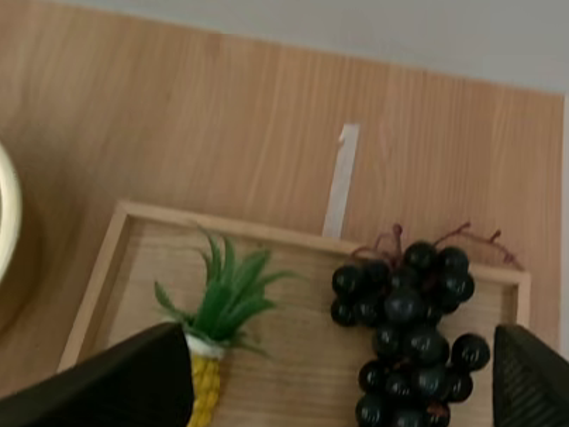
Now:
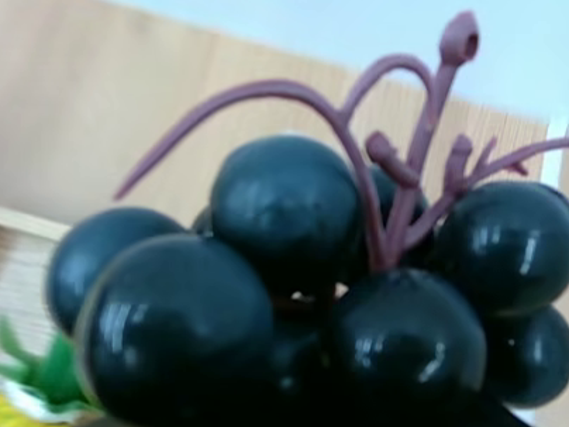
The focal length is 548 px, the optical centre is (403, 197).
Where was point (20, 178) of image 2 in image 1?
[137, 178]
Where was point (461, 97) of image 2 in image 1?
[488, 81]
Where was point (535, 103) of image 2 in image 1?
[552, 78]
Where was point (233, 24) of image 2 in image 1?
[291, 36]
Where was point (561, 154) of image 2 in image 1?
out of view
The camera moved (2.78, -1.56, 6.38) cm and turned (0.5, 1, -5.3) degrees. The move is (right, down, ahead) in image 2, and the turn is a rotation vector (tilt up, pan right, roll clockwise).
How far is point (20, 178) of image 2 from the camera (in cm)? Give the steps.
Match in image 1: (137, 178)
Lens distortion: small
Without the rotation = (137, 178) rotated by (-0.5, -1, 5.3) degrees = (128, 158)
Disparity in x = 128 − 20 = 108 px
Pixels from centre = 128 − 403 = -275 px
Depth = (focal length × move right − pixels from centre × move ahead) / disparity = (548 × 2.78 − (-275) × 6.38) / 108 = (1523.44 − (-1754.5)) / 108 = 3277.94 / 108 = 30.4 cm
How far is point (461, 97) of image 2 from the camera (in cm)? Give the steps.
Match in image 1: (488, 81)
Lens distortion: small
Without the rotation = (488, 81) rotated by (-0.5, -1, 5.3) degrees = (488, 94)
Disparity in x = 488 − 461 = 27 px
Pixels from centre = 488 − 403 = 85 px
Depth = (focal length × move right − pixels from centre × move ahead) / disparity = (548 × 2.78 − 85 × 6.38) / 27 = (1523.44 − 542.3) / 27 = 981.14 / 27 = 36.3 cm
